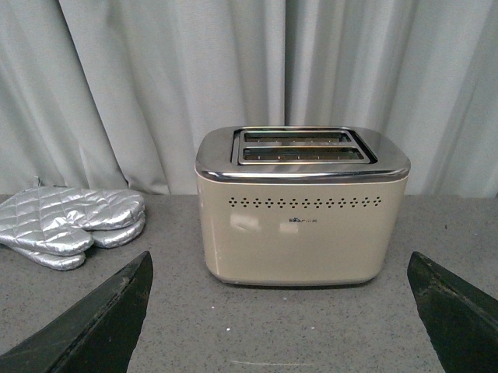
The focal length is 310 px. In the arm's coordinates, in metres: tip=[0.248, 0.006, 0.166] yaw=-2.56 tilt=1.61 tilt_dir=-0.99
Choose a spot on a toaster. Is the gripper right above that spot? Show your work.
Toaster: at (301, 206)
Spot straight below the gripper: below the image
Gap right in the image ~ 0.045 m
Gap up in the image ~ 0.212 m
Image right, in the arm's axes = (cos(yaw), sin(yaw)) = (cos(-2.56), sin(-2.56)) = (-0.836, -0.549)
Image up, in the arm's axes = (-sin(yaw), cos(yaw)) = (0.549, -0.836)
Move = gap right * image right + gap up * image up = 0.045 * (-0.836, -0.549) + 0.212 * (0.549, -0.836) = (0.079, -0.202) m
Goal = tip + move = (0.248, 0.006) + (0.079, -0.202) = (0.327, -0.196) m
Distance to move = sqrt(0.079**2 + (-0.202)**2) = 0.217 m
Lined up (within 0.02 m)? 0.217 >= 0.02, so no
